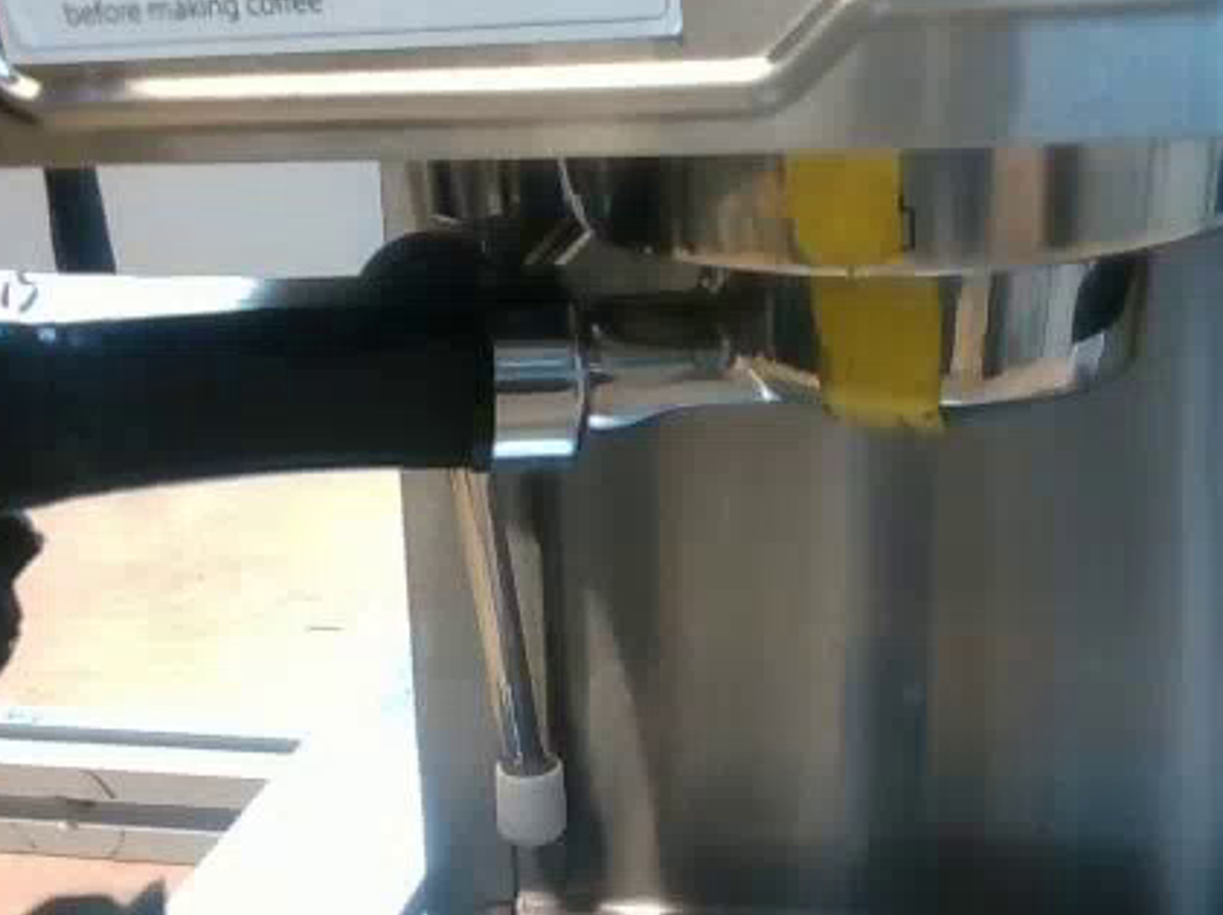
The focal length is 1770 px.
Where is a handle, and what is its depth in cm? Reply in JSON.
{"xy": [198, 376], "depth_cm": 21.7}
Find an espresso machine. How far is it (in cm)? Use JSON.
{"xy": [992, 454], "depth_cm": 29.6}
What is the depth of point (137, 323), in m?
0.215
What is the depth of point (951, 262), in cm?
19.0
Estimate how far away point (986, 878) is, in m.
0.329
